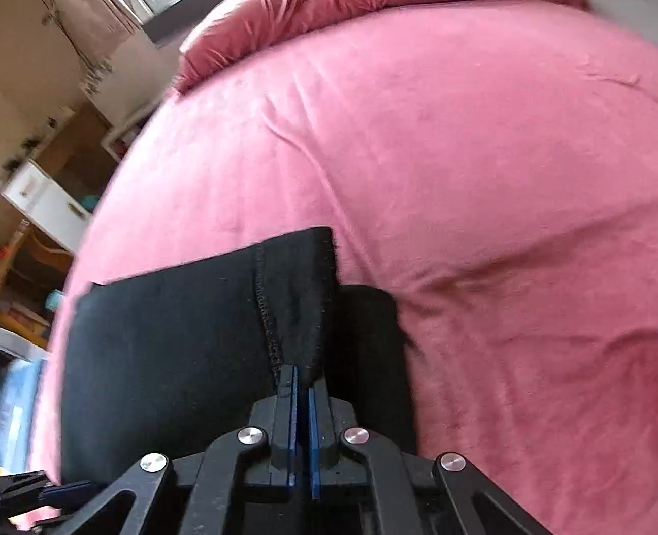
### Judging by depth only, is the spot at (371, 472) nearer to the viewer than the spot at (174, 252)? Answer yes or no.
yes

### Would the spot at (160, 139) be farther from the viewpoint than the spot at (175, 471)? Answer yes or no.
yes

### Is the distance from the camera to the spot at (46, 368) smaller than the distance from the camera to the spot at (520, 324)? Answer yes or no.
no

### Estimate how far from the lens the spot at (286, 439) is.
7 centimetres

